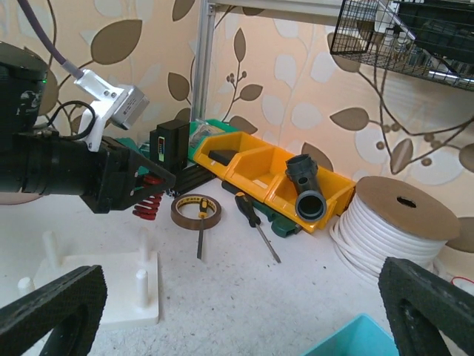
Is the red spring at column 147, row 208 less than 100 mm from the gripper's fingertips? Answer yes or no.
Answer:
no
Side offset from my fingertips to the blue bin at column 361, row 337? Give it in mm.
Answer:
right 147 mm
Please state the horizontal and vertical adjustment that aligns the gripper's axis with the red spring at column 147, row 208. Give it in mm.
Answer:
left 104 mm and down 105 mm
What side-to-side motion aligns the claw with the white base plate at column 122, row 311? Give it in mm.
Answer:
left 144 mm
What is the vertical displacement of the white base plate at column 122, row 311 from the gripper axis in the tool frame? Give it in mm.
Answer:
down 238 mm
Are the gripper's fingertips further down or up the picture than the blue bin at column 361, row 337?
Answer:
up
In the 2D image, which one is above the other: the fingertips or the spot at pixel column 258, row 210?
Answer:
the spot at pixel column 258, row 210
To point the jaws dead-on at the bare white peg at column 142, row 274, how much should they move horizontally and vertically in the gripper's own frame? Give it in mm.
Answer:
left 112 mm and down 180 mm
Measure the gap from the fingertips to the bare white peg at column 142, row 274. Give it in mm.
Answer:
275 mm
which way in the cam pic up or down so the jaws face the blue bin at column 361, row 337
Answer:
down
